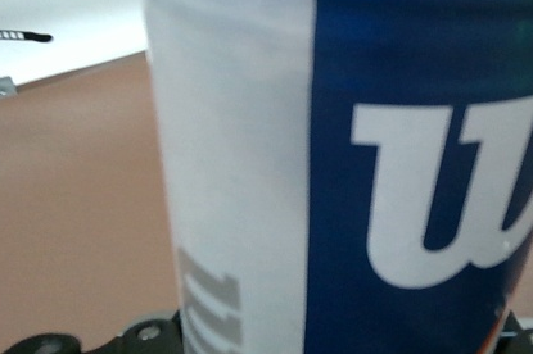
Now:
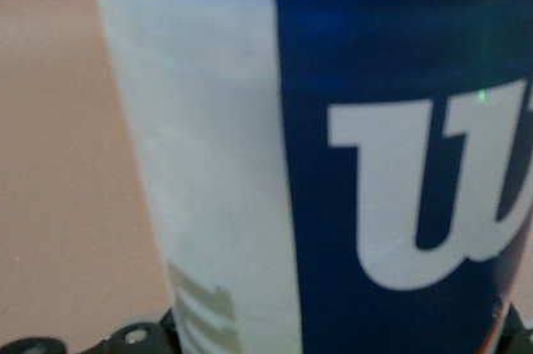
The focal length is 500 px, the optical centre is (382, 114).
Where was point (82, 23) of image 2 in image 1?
hidden
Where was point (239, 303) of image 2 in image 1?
moved
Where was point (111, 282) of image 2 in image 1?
out of view
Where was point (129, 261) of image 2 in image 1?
hidden
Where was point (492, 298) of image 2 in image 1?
on the gripper
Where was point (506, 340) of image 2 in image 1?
on the gripper
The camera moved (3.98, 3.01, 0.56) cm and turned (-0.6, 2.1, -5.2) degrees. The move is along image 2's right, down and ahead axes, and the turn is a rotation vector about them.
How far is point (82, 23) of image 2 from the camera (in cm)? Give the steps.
In image 1: hidden, so can't triangulate
Estimated depth ≈ 38.0 cm
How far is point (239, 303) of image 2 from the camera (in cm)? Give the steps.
In image 1: it moved, so can't triangulate
Estimated depth ≈ 8.1 cm
